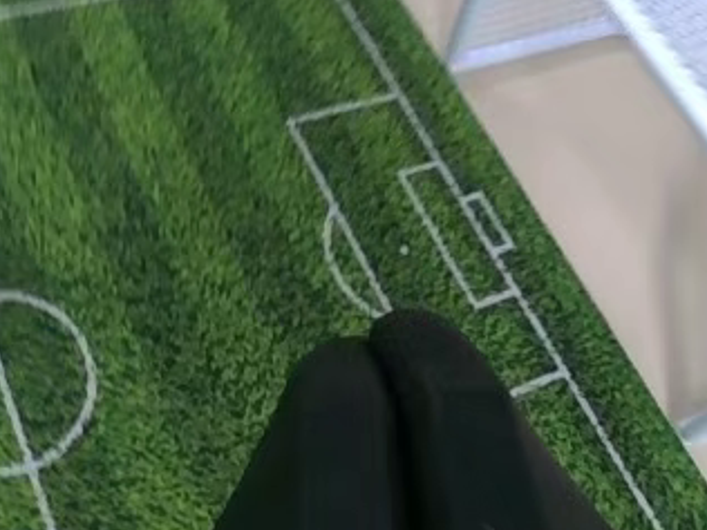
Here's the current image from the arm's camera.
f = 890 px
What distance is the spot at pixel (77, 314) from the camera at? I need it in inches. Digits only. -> 6.8
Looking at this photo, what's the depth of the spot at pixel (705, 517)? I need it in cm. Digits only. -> 17.6
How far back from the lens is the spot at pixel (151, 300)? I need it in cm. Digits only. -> 17.7
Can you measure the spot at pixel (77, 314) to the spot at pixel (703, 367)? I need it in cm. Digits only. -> 13.4
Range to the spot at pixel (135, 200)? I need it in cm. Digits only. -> 18.8
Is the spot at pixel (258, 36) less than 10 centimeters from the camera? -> no
